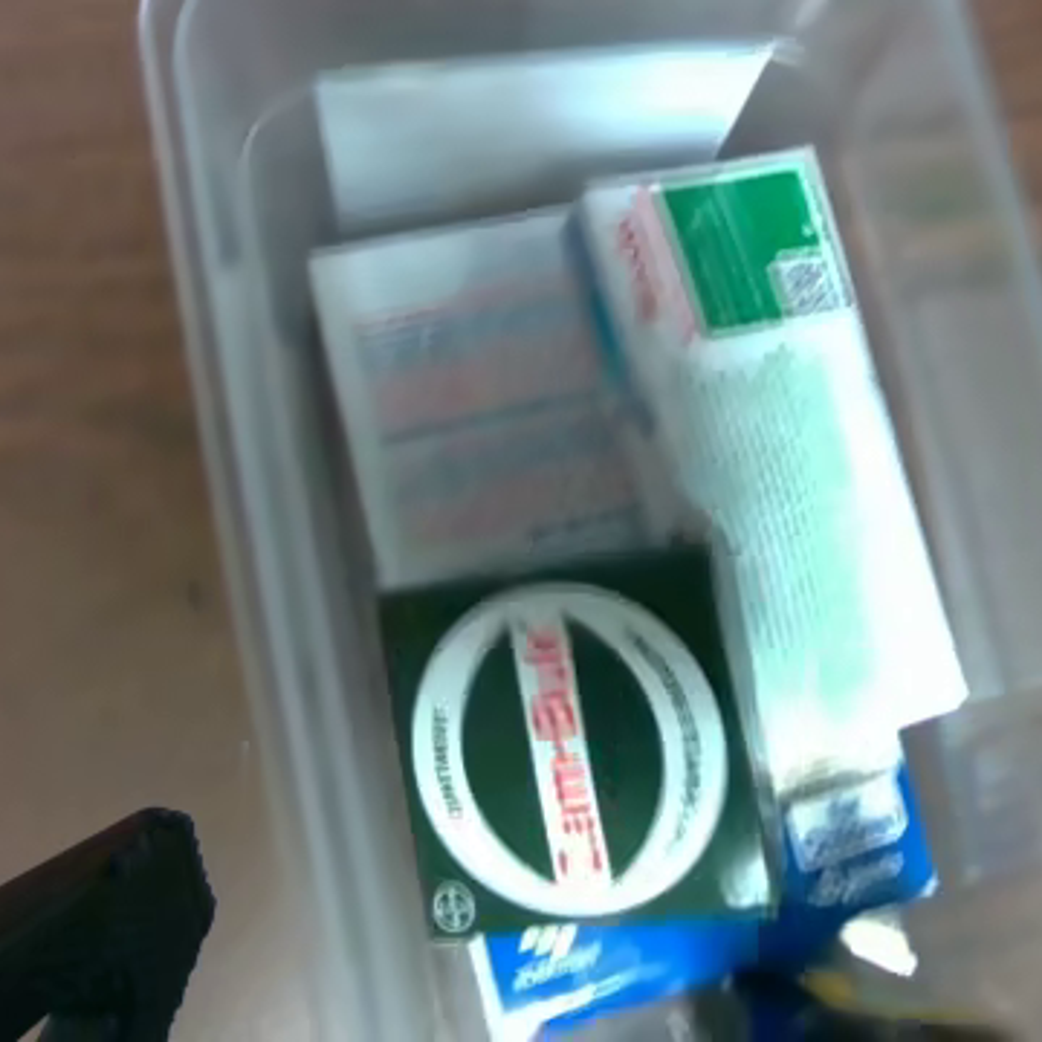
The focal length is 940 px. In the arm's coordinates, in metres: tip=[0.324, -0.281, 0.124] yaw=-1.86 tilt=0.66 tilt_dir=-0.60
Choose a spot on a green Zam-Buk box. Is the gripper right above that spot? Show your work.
Green Zam-Buk box: at (583, 800)
Going straight down, the gripper lands at: (527, 785)
Offset right in the picture ~ 0.010 m
Offset up in the picture ~ -0.002 m
Picture right, in the arm's axes = (cos(yaw), sin(yaw)) = (cos(-1.86), sin(-1.86)) = (-0.285, -0.958)
Picture up, in the arm's axes = (-sin(yaw), cos(yaw)) = (0.958, -0.285)
Move = offset right * picture right + offset up * picture up = 0.010 * (-0.285, -0.958) + (-0.002) * (0.958, -0.285) = (-0.005, -0.009) m
New position = tip + move = (0.324, -0.281) + (-0.005, -0.009) = (0.319, -0.290) m
Distance to move = sqrt((-0.005)**2 + (-0.009)**2) = 0.010 m
Lined up (within 0.02 m)? 0.010 < 0.02, so yes
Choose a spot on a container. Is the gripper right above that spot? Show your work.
Container: at (360, 117)
Going straight down, the gripper lands at: (527, 785)
Offset right in the picture ~ -0.035 m
Offset up in the picture ~ 0.128 m
Picture right, in the arm's axes = (cos(yaw), sin(yaw)) = (cos(-1.86), sin(-1.86)) = (-0.285, -0.958)
Picture up, in the arm's axes = (-sin(yaw), cos(yaw)) = (0.958, -0.285)
Move = offset right * picture right + offset up * picture up = -0.035 * (-0.285, -0.958) + 0.128 * (0.958, -0.285) = (0.133, -0.003) m
New position = tip + move = (0.324, -0.281) + (0.133, -0.003) = (0.457, -0.284) m
Distance to move = sqrt(0.133**2 + (-0.003)**2) = 0.133 m
Lined up (within 0.02 m)? 0.133 >= 0.02, so no
